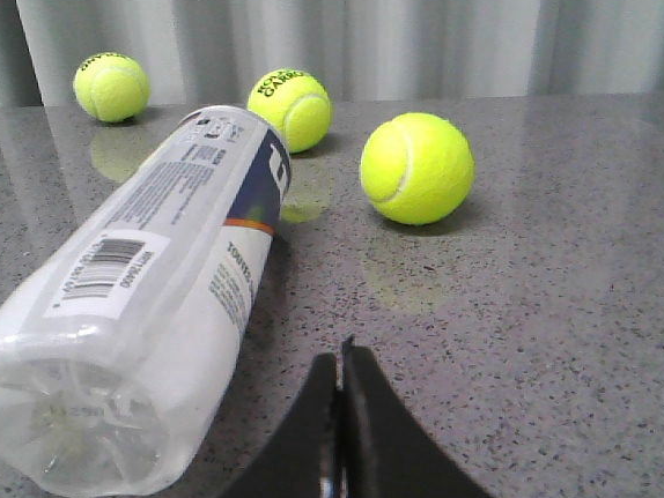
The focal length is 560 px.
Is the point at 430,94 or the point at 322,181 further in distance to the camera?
the point at 430,94

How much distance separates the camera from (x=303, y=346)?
244mm

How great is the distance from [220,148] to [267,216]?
0.04 m

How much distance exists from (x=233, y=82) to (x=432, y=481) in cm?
62.4

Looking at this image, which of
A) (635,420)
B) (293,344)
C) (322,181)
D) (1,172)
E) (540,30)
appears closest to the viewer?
(635,420)

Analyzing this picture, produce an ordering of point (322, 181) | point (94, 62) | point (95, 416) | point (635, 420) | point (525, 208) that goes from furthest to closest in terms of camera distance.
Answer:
point (94, 62), point (322, 181), point (525, 208), point (635, 420), point (95, 416)

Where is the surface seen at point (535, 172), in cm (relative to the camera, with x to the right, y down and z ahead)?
(15.0, -5.6, 41.6)

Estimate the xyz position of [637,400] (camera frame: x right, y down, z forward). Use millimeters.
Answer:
(111, 55, 206)

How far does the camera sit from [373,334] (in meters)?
0.25

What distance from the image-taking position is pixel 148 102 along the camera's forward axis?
645 millimetres

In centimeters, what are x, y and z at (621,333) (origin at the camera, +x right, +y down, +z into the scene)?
(12.3, 3.6, 24.1)

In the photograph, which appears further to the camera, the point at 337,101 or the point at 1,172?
the point at 337,101

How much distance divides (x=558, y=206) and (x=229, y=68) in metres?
0.41

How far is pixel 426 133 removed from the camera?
1.041 feet

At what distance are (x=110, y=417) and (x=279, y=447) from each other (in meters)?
0.10

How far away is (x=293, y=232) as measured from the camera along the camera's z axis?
0.35 metres

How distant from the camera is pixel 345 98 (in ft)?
2.15

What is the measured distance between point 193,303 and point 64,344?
0.04 metres

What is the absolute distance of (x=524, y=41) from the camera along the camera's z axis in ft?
2.00

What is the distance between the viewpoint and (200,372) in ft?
0.55

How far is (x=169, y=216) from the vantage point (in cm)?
20.5

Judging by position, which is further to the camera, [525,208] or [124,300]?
[525,208]

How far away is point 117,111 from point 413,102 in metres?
0.31
